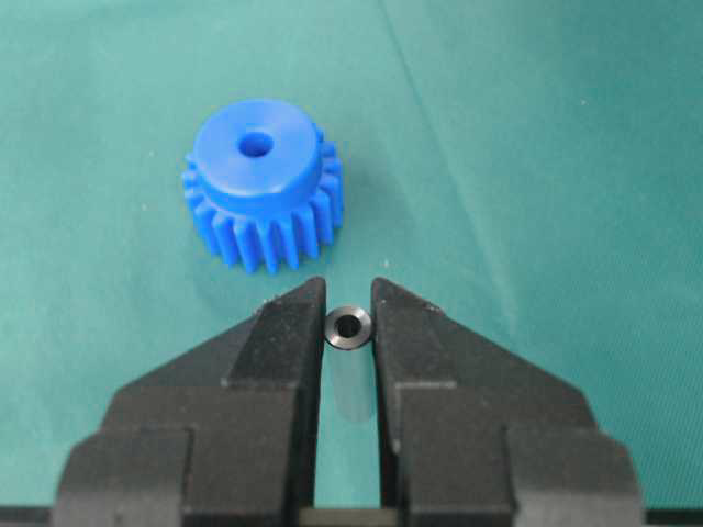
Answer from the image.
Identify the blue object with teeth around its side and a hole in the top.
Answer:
It is a gear.
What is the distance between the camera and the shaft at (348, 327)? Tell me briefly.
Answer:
The camera sees the shaft at (348, 327) at a depth of 15.3 cm.
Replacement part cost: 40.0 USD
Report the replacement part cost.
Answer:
The replacement part costs 40.0 USD.
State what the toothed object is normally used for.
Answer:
Transmitting rotation between machine parts
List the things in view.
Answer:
A blue gear, a small hollow-ended metallic cylinder, dark gripper fingers and a green surface are in view.
